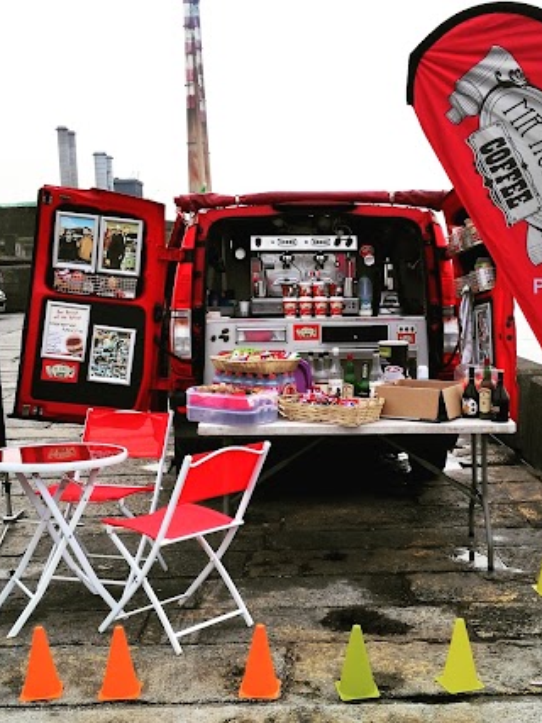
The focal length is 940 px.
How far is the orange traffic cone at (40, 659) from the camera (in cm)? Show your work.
Endpoints: (42, 625), (26, 702)
True size ≈ 30.4 cm
Size in pixels = sqrt((42 - 26)^2 + (702 - 625)^2) = 79 px
Distance from the camera = focal length * true size / size in pixels = 940 * 30.4 / 79 = 361.7 cm
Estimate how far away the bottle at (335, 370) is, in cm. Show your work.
Endpoints: (336, 347), (336, 394)
True size ≈ 32.5 cm
Size in pixels = 394 - 347 = 47 px
Distance from the camera = focal length * true size / size in pixels = 940 * 32.5 / 47 = 650.0 cm
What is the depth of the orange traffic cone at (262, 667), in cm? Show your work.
Endpoints: (259, 623), (259, 700)
True size ≈ 29.8 cm
Size in pixels = 700 - 623 = 77 px
Distance from the camera = focal length * true size / size in pixels = 940 * 29.8 / 77 = 363.8 cm
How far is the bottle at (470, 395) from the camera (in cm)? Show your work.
Endpoints: (471, 366), (470, 417)
True size ≈ 27.4 cm
Size in pixels = sqrt((471 - 470)^2 + (417 - 366)^2) = 51 px
Distance from the camera = focal length * true size / size in pixels = 940 * 27.4 / 51 = 505.0 cm
